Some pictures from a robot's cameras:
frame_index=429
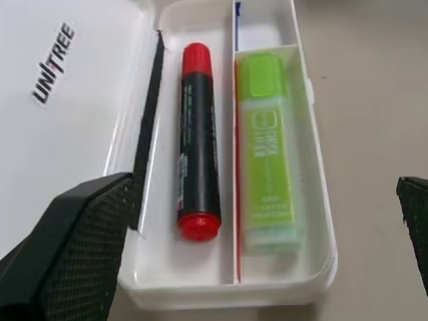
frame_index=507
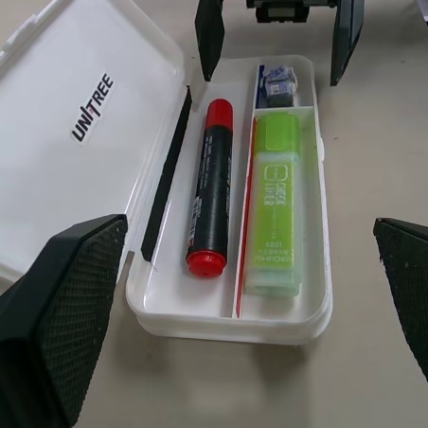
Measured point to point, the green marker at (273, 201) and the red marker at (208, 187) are three centimetres apart.
